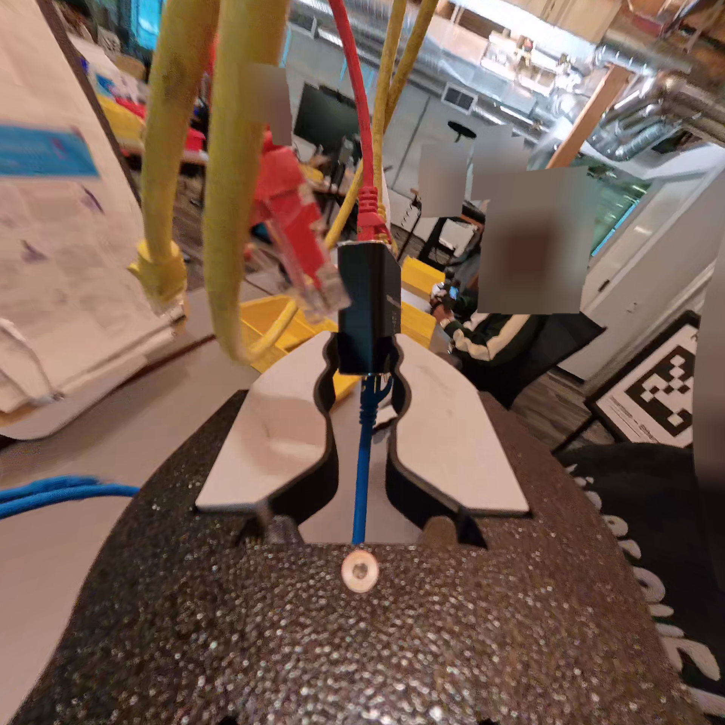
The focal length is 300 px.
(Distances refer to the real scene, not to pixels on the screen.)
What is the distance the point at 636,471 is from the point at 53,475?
715mm

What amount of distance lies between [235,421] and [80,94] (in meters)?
0.59

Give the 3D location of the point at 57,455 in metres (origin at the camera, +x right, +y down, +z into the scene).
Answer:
(-0.407, 0.124, 0.406)

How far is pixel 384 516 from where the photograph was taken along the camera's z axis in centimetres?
52.5

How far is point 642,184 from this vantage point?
422.2cm

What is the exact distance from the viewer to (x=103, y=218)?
420mm

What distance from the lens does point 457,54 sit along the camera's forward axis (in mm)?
4427

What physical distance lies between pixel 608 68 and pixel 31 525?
504.5 centimetres

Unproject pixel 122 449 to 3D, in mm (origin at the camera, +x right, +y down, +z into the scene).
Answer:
(-350, 127, 443)

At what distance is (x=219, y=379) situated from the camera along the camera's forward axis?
2.048 ft

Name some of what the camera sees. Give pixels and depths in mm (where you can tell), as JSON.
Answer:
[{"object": "loose red plug", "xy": [302, 255], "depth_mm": 79}, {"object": "loose yellow plug", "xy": [159, 271], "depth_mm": 109}, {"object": "blue cord", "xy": [363, 470]}, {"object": "small black switch", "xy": [369, 306], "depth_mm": 127}, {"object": "red cord", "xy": [366, 212]}, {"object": "yellow cord", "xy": [379, 128]}]

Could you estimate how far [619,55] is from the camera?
8.474 ft

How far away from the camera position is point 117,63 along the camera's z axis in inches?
130.61

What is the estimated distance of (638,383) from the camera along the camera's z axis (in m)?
0.74

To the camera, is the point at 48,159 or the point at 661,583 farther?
the point at 48,159

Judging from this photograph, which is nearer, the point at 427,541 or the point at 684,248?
the point at 427,541

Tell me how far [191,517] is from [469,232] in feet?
17.78

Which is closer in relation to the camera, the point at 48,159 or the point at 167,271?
the point at 167,271
